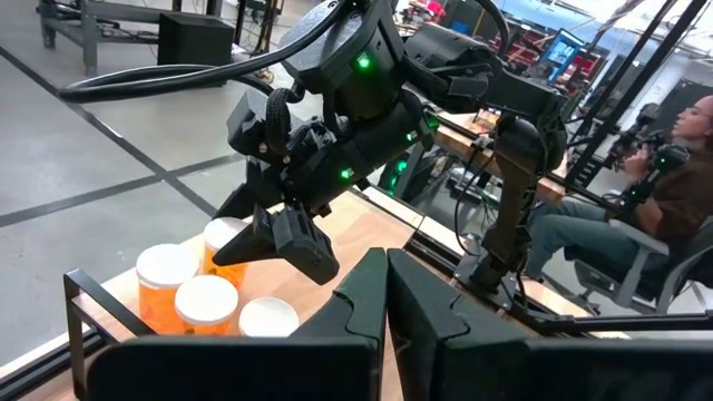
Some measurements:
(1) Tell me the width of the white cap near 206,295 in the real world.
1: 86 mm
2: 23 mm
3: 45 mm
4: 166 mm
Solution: 3
